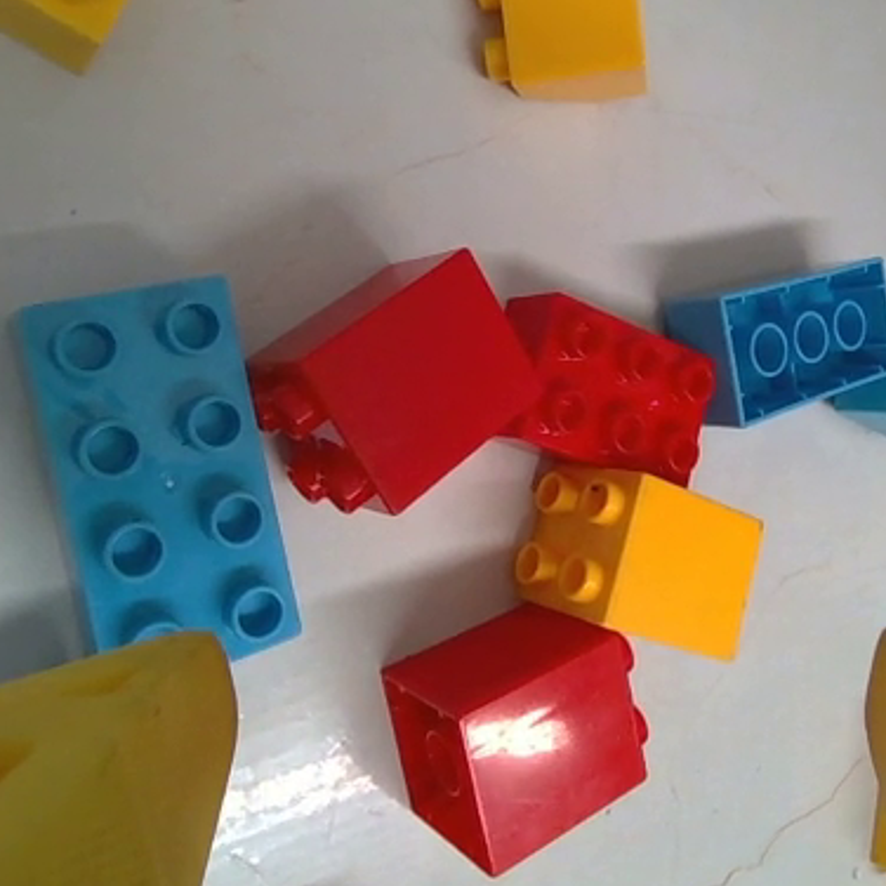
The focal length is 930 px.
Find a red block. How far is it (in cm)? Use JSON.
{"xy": [519, 729], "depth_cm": 16.8}
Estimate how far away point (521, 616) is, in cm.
20.0
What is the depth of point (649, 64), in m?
0.236
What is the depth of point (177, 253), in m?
0.168
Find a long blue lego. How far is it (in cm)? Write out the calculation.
Position in the image: (137, 371)
Edge pixels: (59, 498), (262, 454)
Size in pixels = sqrt((262 - 59)**2 + (498 - 454)**2) = 208 px
Actual size ~ 3.1 cm
Depth = focal length * actual size / size in pixels = 930 * 3.1 / 208 = 13.9 cm
